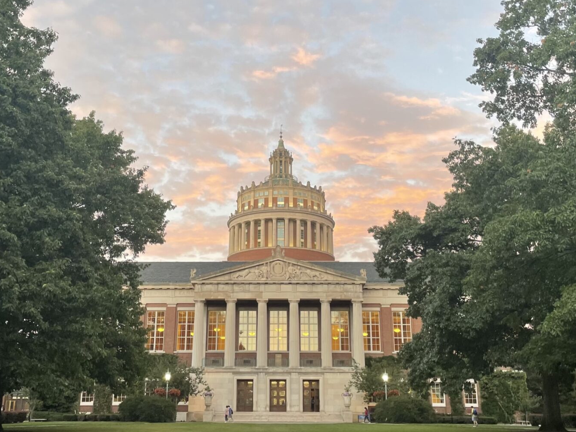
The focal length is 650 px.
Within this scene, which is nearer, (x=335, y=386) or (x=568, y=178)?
(x=568, y=178)

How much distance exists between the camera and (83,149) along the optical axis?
2574 centimetres

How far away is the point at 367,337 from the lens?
71501 millimetres

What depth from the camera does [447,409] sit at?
6738cm

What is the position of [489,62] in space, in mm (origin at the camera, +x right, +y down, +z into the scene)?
(7629, -5832, 24680)

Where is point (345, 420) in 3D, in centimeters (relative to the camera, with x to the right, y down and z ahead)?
(508, 1816, 5795)

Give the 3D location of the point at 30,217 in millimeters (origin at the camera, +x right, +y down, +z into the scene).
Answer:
(-7835, 40, 19656)

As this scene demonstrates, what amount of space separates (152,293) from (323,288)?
64.4 feet

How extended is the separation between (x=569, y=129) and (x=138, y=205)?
19067 mm

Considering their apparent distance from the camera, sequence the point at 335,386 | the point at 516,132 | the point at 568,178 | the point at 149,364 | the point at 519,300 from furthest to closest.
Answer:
the point at 335,386 → the point at 149,364 → the point at 516,132 → the point at 519,300 → the point at 568,178

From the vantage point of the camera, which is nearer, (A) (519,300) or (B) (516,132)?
(A) (519,300)

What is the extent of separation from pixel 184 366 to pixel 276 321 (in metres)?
14.5

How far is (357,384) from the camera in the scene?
58202 mm

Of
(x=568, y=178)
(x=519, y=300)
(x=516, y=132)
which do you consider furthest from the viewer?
(x=516, y=132)

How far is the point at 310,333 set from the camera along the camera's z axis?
230ft

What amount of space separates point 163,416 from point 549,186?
40269 mm

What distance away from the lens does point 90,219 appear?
24990 millimetres

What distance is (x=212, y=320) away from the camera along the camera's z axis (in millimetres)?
70916

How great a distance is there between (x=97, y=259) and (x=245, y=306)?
47.7 meters

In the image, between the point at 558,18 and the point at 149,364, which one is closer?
the point at 558,18

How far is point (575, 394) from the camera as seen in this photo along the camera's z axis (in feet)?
180

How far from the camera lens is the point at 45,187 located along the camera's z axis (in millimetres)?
20722

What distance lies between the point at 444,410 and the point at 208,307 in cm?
2698
